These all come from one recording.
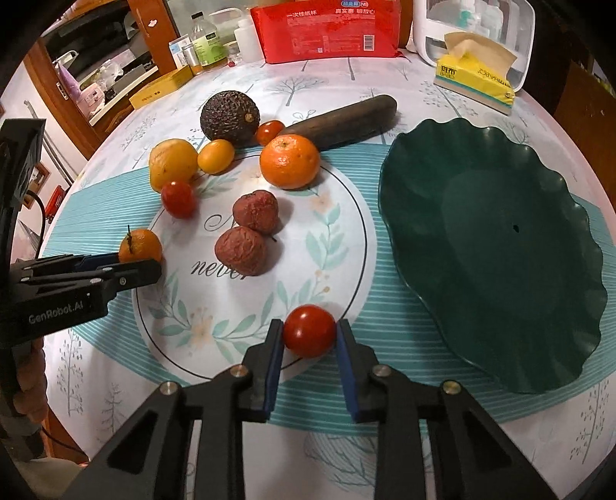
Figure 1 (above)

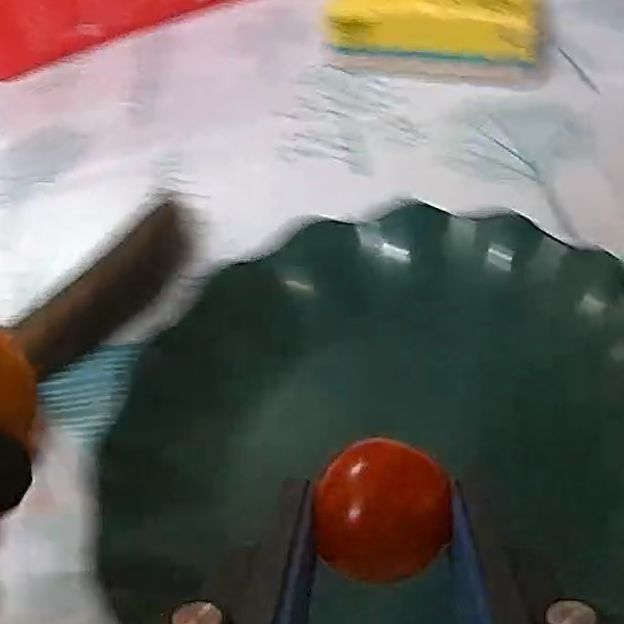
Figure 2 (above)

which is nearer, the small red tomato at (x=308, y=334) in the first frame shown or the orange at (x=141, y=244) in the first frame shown small red tomato
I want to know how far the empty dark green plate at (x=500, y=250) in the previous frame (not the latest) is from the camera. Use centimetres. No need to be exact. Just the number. 13
